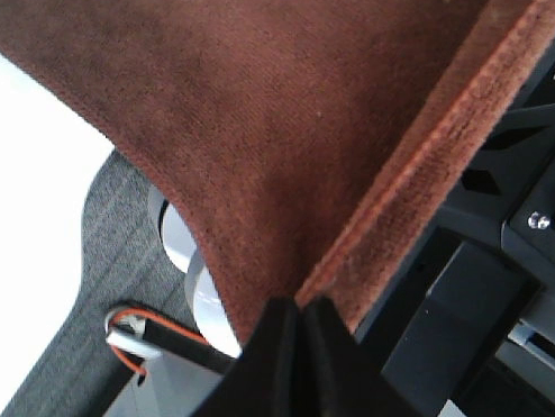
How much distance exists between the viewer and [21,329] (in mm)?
252

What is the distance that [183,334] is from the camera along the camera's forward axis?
1.056 metres

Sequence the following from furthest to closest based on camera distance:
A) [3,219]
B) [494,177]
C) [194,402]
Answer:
[194,402] > [494,177] > [3,219]

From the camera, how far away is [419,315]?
1.168 ft

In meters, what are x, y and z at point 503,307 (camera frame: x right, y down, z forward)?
(0.155, 0.068, 0.380)

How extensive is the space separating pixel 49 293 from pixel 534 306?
0.302 m

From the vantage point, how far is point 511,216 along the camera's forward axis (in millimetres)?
274

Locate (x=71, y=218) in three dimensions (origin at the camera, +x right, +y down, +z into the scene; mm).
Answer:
(-88, 4, 242)

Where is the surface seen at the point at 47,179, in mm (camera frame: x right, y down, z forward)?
(-95, -12, 233)

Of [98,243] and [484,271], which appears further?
[98,243]

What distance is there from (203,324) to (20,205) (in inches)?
11.77

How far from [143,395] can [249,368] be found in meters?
0.906

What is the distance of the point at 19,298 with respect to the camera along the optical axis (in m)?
0.247

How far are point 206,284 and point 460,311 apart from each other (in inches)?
9.27

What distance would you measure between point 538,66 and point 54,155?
32.0 centimetres

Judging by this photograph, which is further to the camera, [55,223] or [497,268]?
[497,268]

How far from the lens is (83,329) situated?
1.023m

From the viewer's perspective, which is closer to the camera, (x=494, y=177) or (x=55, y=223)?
(x=55, y=223)

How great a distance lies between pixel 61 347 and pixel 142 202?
0.301m

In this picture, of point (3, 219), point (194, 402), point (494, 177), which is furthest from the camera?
point (194, 402)

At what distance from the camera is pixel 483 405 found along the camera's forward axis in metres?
0.361

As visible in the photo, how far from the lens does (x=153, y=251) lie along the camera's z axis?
1.016m

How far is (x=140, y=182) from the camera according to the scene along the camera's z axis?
973 millimetres
